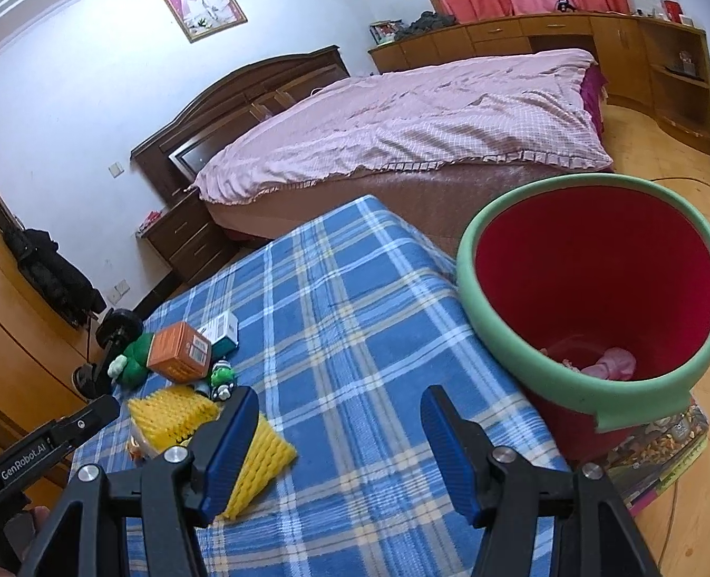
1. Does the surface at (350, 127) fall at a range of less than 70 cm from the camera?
No
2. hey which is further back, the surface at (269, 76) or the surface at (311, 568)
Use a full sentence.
For the surface at (269, 76) versus the surface at (311, 568), the deeper object is the surface at (269, 76).
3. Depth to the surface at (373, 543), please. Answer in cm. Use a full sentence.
From where the picture was taken, the surface at (373, 543) is about 14.1 cm away.
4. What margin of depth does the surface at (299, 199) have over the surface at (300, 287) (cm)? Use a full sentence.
Behind the surface at (300, 287), at a greater camera distance, sits the surface at (299, 199), by 76.1 cm.
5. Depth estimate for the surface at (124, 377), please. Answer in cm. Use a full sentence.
The picture puts the surface at (124, 377) at a depth of 34.7 cm.
